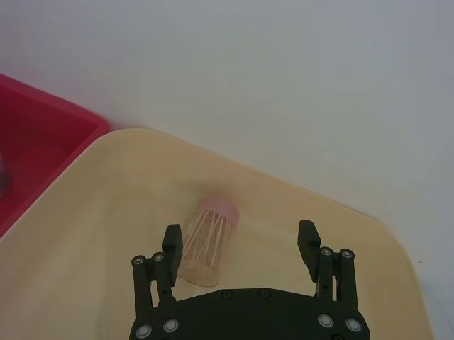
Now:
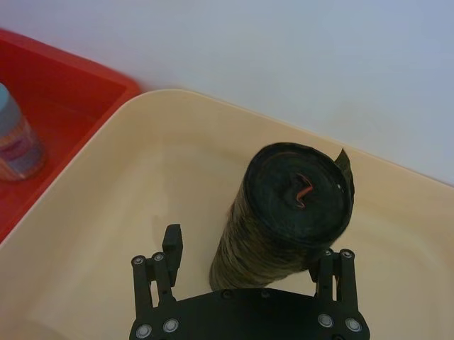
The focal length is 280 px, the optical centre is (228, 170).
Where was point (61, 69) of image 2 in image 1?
[36, 105]
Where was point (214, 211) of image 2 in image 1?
hidden
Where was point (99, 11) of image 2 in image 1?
[80, 61]
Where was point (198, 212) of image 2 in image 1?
[159, 237]
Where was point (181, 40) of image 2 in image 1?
[151, 91]
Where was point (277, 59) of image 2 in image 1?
[230, 113]
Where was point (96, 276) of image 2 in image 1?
[58, 299]
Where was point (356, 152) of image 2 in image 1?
[290, 187]
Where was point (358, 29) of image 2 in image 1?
[288, 97]
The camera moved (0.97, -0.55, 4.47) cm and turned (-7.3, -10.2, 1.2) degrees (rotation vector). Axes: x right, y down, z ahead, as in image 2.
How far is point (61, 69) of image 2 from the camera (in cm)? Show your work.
Match in image 1: (36, 105)
Lens distortion: small
Without the rotation = (36, 105) rotated by (7.3, 10.2, -1.2) degrees = (95, 78)
Shift in x = 95 - 61 = 34 px
Pixels from centre = 95 - 228 = -133 px
Depth = (focal length · move right - pixels from centre · move ahead) / shift = (280 · 0.97 - (-133) · 4.47) / 34 = (271.6 - (-594.51)) / 34 = 866.11 / 34 = 25.5 cm
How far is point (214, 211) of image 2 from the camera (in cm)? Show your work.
Match in image 1: hidden, so can't triangulate
Estimated depth ≈ 26.6 cm
